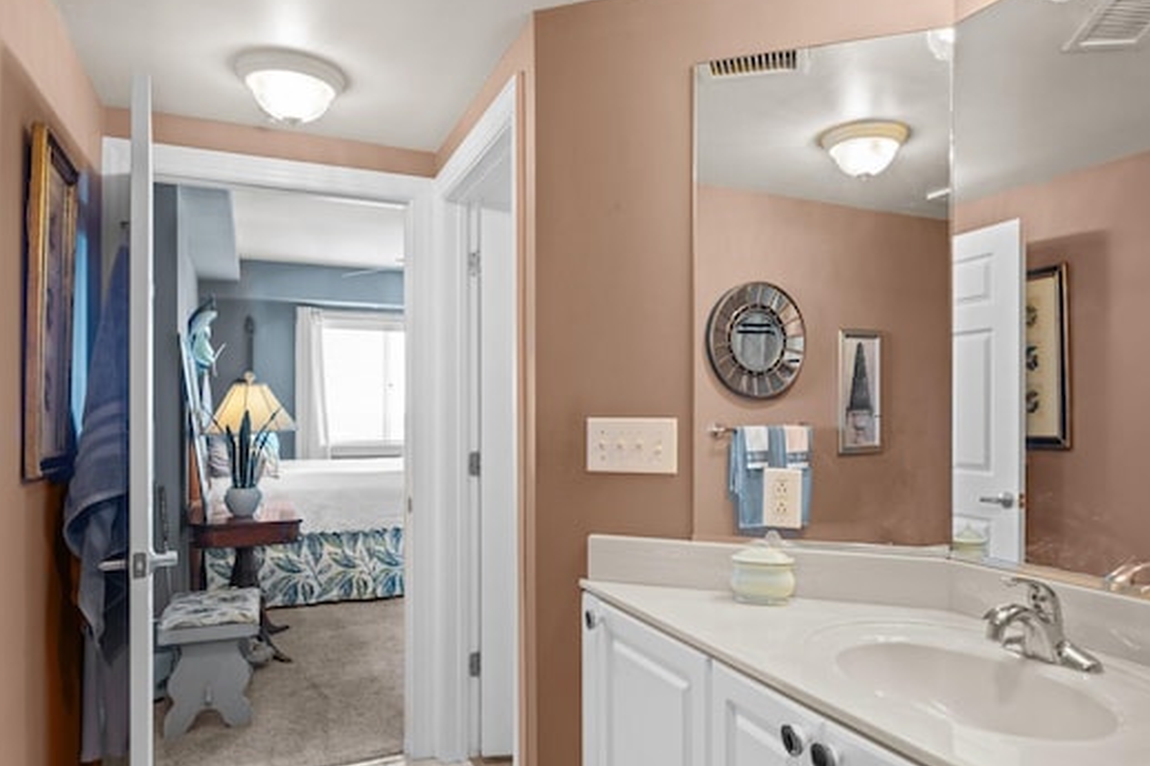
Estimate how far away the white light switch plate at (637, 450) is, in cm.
193.3
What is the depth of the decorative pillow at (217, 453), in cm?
493.8
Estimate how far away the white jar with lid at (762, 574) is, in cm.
170.2
